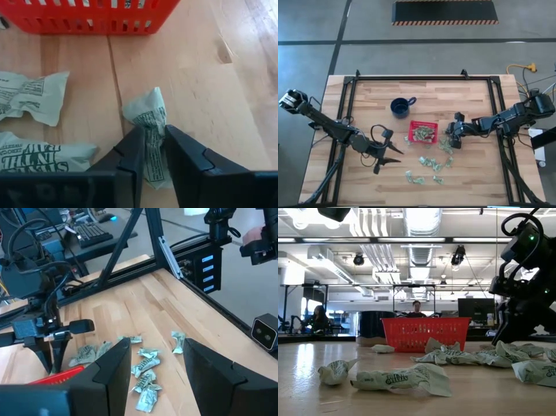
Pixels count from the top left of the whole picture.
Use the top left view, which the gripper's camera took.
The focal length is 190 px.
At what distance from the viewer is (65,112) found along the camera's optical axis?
4.31 inches

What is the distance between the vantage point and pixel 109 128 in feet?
0.360

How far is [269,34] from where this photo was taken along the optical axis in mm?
150

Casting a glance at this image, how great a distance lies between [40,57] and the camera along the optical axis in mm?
118

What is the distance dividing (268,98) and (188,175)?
0.319ft

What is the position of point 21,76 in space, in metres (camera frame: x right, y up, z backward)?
(-0.069, 0.016, -0.112)

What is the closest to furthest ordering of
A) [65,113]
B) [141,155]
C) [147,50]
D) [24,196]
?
1. [24,196]
2. [141,155]
3. [65,113]
4. [147,50]

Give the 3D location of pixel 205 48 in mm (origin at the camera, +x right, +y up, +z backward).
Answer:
(49, 40, -137)

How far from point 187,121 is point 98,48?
0.075 metres

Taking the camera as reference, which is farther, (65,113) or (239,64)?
(239,64)

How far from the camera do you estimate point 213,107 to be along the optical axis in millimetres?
123

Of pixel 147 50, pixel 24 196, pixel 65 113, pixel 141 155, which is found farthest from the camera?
pixel 147 50

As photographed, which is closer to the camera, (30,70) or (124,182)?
(124,182)

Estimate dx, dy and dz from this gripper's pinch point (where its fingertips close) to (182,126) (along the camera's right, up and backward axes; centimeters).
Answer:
(1.5, 0.4, -0.7)

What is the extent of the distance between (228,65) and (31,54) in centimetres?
13.3

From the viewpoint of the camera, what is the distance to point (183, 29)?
5.53 inches

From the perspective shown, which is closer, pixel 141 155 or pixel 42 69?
pixel 141 155

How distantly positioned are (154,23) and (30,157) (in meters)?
0.099

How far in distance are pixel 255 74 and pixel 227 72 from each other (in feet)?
0.072

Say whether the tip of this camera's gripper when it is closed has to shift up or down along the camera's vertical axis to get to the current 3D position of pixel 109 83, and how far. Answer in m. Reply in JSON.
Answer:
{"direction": "up", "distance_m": 0.031}

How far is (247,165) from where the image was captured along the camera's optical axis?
113 millimetres

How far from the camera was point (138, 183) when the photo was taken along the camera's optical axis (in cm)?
6.7

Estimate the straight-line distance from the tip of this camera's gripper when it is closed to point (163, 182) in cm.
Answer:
2.5

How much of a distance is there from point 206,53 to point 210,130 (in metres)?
0.056

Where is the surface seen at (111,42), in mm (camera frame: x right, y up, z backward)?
(-19, 42, -128)

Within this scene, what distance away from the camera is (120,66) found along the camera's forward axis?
12.3cm

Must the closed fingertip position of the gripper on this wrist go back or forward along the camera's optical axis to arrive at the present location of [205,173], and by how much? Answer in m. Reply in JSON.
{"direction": "back", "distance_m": 0.050}
